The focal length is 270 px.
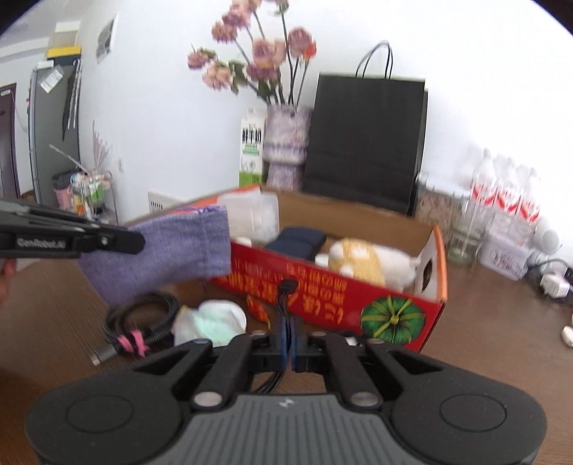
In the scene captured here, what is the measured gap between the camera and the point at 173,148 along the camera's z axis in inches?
40.74

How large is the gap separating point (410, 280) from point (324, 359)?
0.263 m

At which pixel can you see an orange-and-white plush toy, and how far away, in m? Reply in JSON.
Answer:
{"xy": [361, 263], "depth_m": 0.285}

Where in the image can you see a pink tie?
[140, 342]

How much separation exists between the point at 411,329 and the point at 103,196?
6.054ft

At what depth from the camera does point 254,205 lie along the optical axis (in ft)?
1.197

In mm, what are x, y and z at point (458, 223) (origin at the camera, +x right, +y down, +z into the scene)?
(329, -67, 436)

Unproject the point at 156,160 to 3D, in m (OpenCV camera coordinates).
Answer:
(-0.645, -0.480, 1.135)

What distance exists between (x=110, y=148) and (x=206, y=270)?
1.790 m

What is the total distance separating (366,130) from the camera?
1.643 ft

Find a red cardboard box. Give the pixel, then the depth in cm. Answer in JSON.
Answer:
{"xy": [322, 289], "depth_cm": 24.2}

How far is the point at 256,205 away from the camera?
36.6cm

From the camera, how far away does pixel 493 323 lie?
27.5 cm

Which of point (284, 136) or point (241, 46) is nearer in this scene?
point (284, 136)

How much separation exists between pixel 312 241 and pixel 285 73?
0.483 metres

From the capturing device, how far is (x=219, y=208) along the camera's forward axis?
9.23 inches

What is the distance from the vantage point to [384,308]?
220 millimetres

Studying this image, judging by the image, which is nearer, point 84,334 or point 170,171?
point 84,334

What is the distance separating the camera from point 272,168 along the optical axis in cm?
66.8

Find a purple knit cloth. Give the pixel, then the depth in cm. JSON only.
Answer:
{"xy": [168, 250], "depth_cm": 22.2}

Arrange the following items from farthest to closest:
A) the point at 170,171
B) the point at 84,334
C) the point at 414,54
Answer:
the point at 170,171 > the point at 414,54 > the point at 84,334
